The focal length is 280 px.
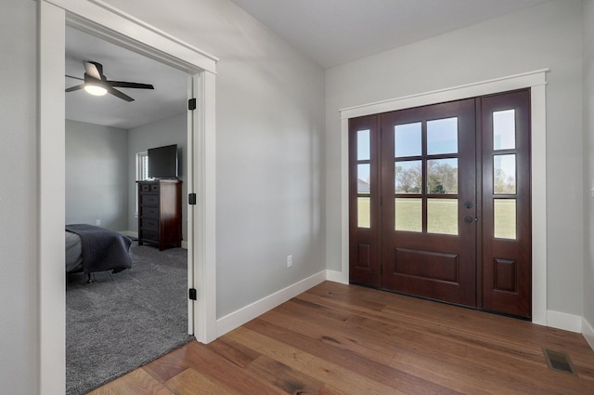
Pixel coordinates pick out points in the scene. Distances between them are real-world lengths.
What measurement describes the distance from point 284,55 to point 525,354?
10.6ft

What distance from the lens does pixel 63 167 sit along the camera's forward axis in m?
1.39

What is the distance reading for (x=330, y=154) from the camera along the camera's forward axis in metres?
3.54

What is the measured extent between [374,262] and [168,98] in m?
4.25

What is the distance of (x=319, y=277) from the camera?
3455 millimetres

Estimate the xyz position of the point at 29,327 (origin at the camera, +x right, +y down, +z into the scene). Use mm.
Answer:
(-1256, 609, 1304)

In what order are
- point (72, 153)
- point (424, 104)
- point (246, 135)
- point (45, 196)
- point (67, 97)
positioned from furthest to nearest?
1. point (72, 153)
2. point (67, 97)
3. point (424, 104)
4. point (246, 135)
5. point (45, 196)

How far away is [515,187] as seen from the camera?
246cm

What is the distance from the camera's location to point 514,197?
2465mm

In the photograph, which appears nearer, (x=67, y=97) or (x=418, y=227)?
(x=418, y=227)

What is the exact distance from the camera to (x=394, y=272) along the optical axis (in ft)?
10.1

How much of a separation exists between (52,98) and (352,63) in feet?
9.69

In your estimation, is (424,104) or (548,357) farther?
(424,104)

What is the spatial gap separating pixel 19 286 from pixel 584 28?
4008mm

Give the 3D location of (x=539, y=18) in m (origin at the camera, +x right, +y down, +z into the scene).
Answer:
(2.05, -1.52, 2.35)

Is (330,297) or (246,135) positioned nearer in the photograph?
(246,135)

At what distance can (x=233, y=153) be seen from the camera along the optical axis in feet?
7.61

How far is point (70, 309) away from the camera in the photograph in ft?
8.59

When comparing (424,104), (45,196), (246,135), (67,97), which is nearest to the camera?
(45,196)

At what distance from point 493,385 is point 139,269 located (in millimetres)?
4154

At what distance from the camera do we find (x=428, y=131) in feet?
9.46

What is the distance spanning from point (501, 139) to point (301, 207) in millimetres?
2016

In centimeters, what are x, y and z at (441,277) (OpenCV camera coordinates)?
(147, 81, 283)
